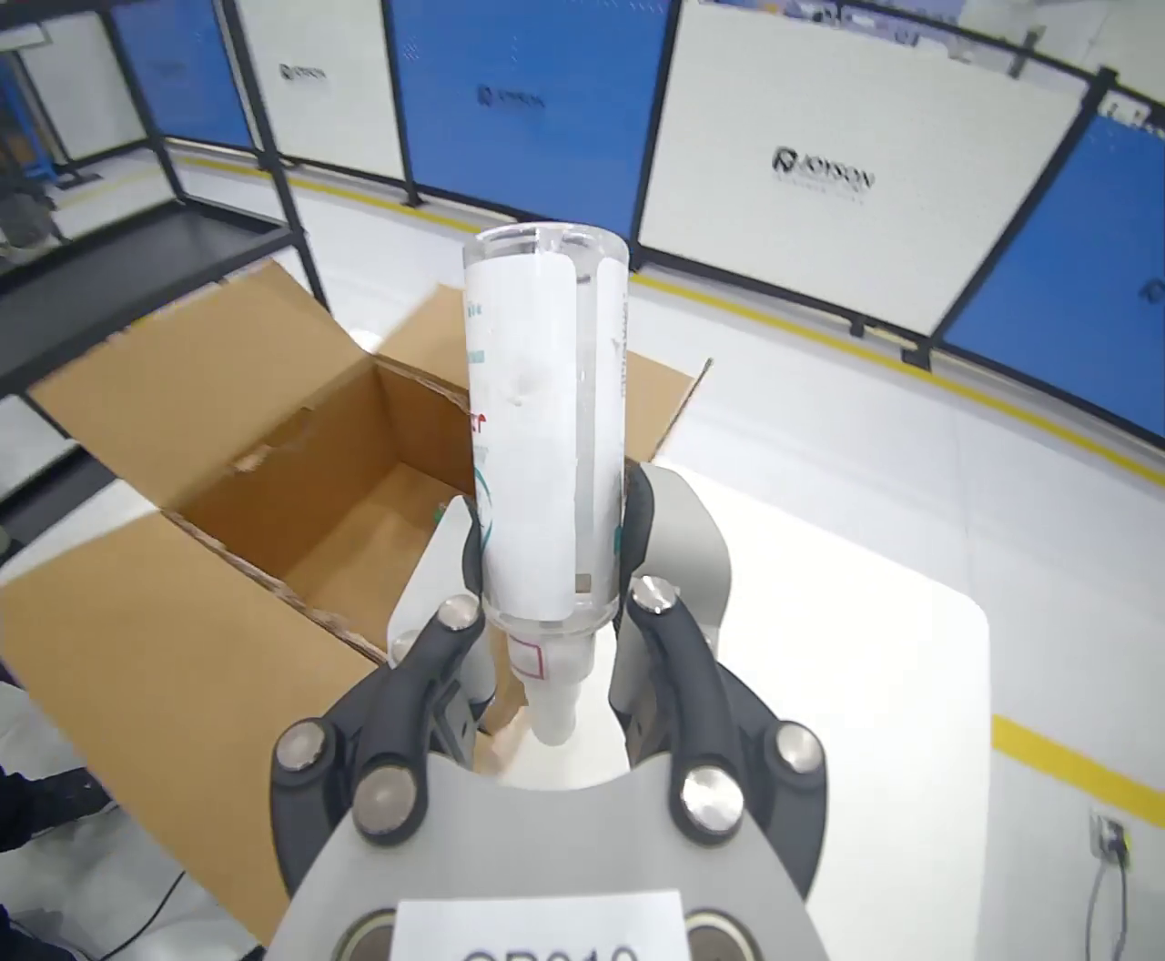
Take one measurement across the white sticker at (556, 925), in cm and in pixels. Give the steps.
Physical span ≈ 3.2 cm
Opposite edges: (394, 925), (684, 925)
Span in pixels = 684 - 394 = 290 px
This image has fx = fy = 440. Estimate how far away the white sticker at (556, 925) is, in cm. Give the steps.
Depth = focal length * physical span / span in pixels = 440 * 3.2 / 290 = 4.9 cm
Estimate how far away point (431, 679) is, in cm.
7.3
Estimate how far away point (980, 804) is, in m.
0.368
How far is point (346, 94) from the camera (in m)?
2.382
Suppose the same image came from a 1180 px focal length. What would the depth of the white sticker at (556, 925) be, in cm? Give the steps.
Depth = focal length * physical span / span in pixels = 1180 * 3.2 / 290 = 13.0 cm
